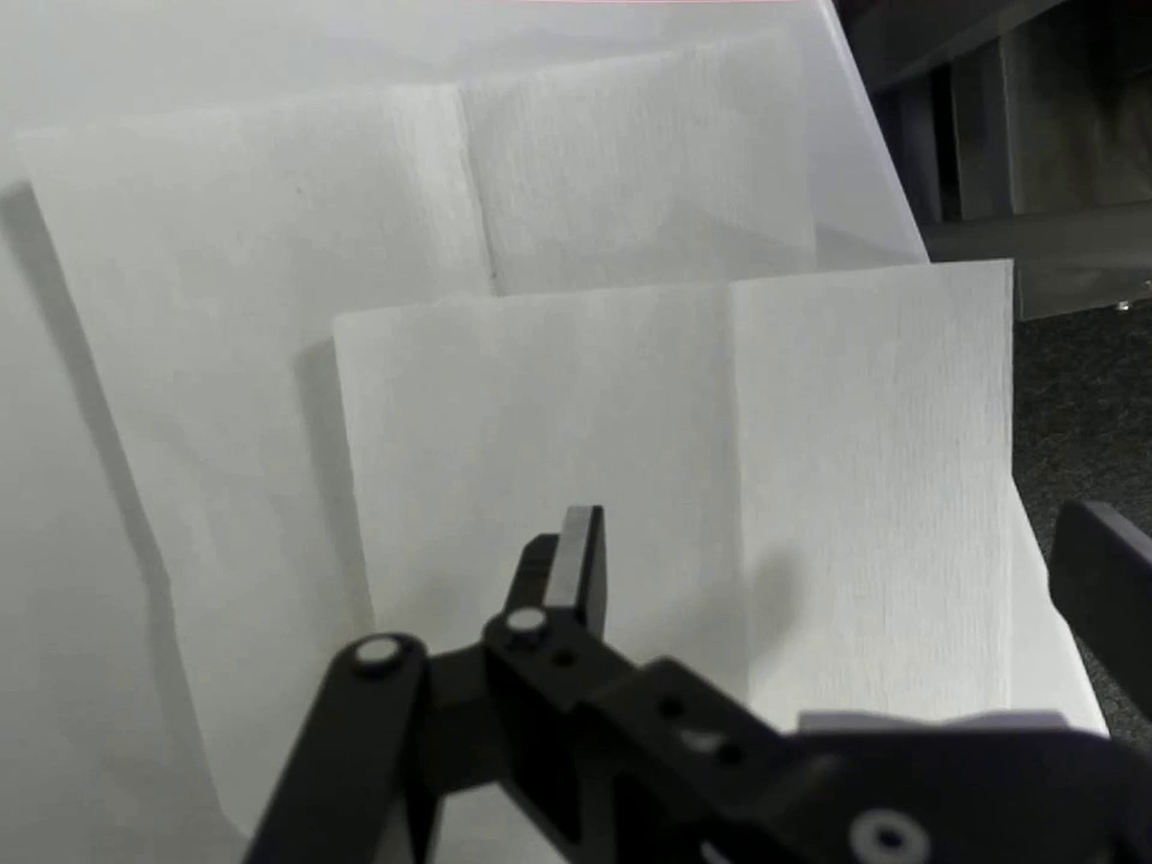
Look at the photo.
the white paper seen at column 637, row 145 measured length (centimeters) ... 7.2
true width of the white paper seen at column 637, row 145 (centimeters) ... 4.7
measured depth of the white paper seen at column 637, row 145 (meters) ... 0.177
